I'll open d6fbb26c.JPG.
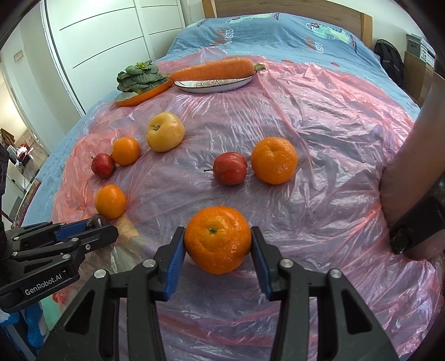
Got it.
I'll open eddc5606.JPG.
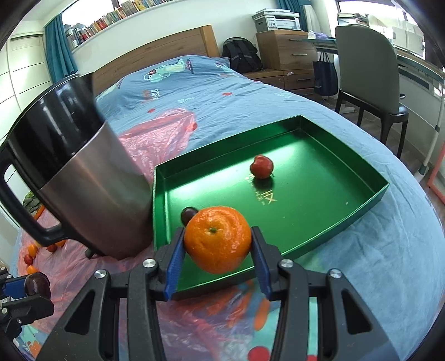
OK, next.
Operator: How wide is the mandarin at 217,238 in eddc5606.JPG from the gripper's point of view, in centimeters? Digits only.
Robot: 4.1
